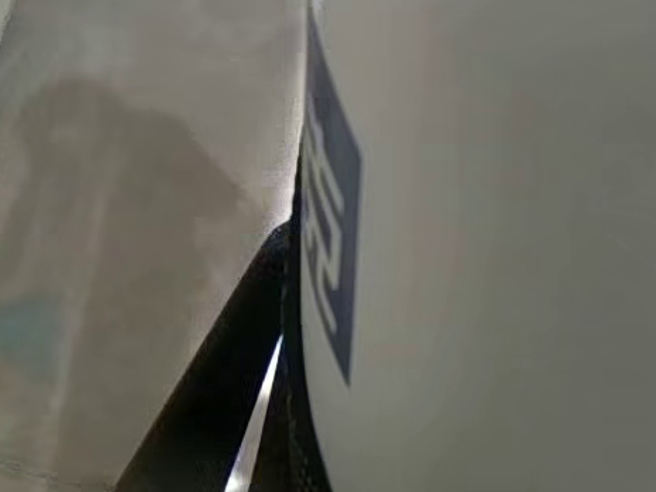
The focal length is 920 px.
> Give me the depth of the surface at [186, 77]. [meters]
~0.302 m.
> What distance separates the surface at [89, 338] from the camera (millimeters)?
~277 mm.
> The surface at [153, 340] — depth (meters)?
~0.279 m.
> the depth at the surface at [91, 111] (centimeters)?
~29.5 cm.
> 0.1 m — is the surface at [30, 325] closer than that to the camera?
No.
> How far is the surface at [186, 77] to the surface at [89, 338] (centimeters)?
~8.8 cm.
